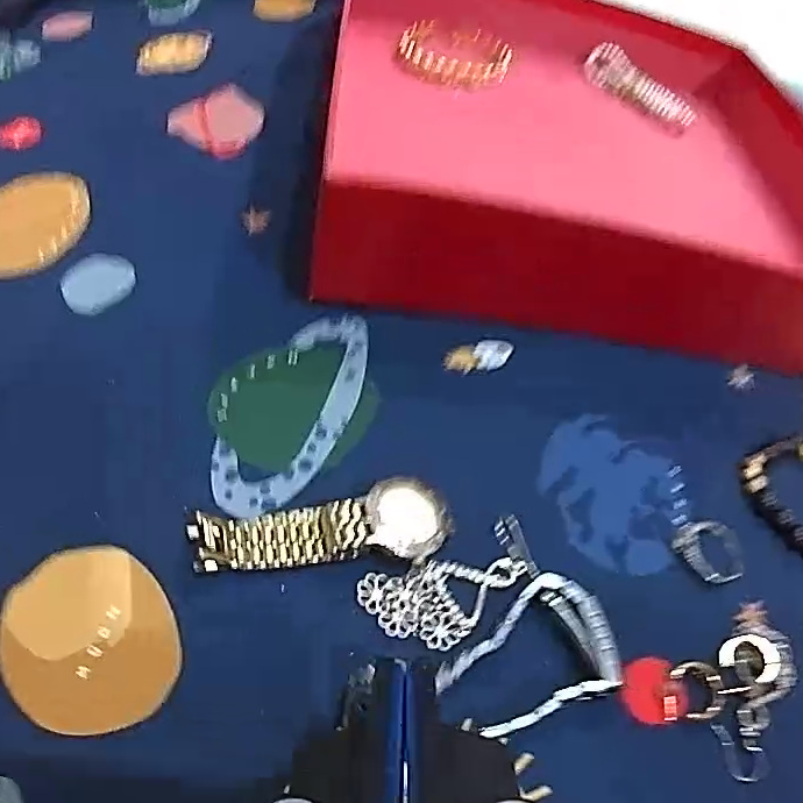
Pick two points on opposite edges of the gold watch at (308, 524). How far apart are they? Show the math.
True size ≈ 6.8 cm
Opposite edges: (186, 532), (448, 517)
Size in pixels = √((448 - 186)² + (532 - 517)²) = 262 px
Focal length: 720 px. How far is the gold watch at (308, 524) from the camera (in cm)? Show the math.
Distance = focal length · true size / size in pixels = 720 · 6.8 / 262 = 18.7 cm
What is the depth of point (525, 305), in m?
0.222
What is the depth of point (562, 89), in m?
0.335
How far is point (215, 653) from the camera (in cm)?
16.2
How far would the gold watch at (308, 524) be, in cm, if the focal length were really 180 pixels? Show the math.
Distance = focal length · true size / size in pixels = 180 · 6.8 / 262 = 4.7 cm
